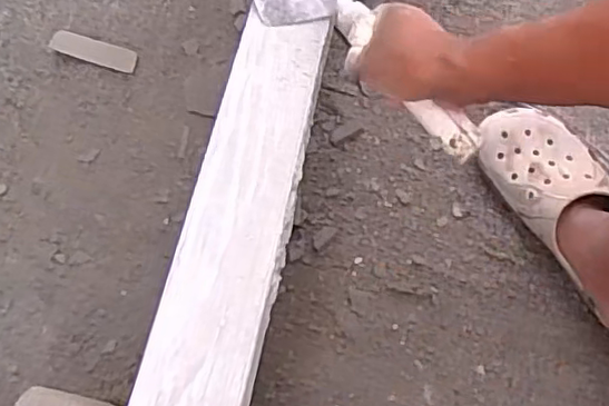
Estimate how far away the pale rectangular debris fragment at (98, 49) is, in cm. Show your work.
Opposite edges: (50, 39), (136, 64)
True size ≈ 11.1 cm
Size in the image = √((136 − 50)² + (64 − 39)²) = 90 px
Focal length ≈ 660 px
Depth = focal length × true size / size in the image = 660 × 11.1 / 90 = 81.4 cm
